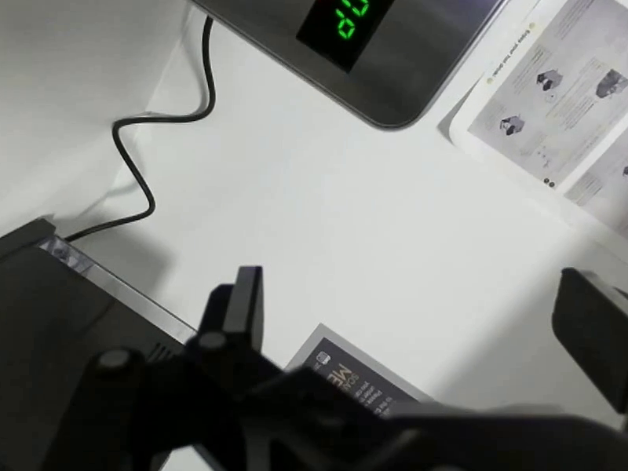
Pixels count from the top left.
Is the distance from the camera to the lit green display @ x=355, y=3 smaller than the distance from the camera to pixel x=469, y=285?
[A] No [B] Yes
[B] Yes
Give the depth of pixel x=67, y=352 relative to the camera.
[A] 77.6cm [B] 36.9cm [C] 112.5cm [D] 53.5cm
[D] 53.5cm
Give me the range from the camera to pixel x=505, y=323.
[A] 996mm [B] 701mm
[B] 701mm
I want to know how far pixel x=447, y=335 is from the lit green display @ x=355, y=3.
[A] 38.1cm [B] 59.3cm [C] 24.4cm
[B] 59.3cm
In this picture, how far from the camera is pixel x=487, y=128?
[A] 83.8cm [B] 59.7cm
[B] 59.7cm
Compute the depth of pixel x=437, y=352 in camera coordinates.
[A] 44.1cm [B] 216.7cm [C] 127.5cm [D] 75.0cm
[D] 75.0cm
